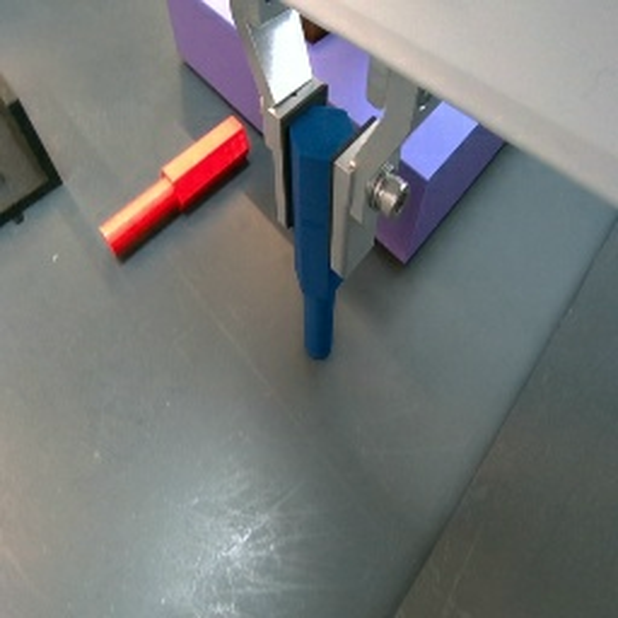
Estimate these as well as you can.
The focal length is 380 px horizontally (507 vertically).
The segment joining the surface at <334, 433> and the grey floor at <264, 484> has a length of 3.8 cm.
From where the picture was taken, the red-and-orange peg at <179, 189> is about 22.8 cm away.
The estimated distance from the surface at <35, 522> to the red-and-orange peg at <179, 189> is 14.7 cm.
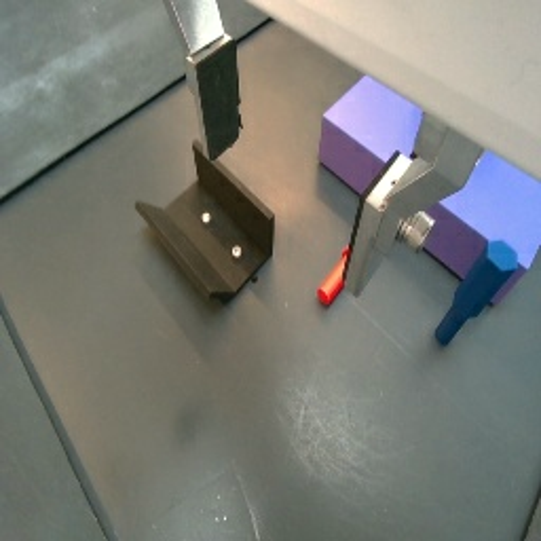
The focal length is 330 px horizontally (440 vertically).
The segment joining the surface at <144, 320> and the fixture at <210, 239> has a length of 9.3 cm.
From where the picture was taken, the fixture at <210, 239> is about 36.1 cm away.
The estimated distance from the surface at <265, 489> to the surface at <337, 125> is 28.6 cm.
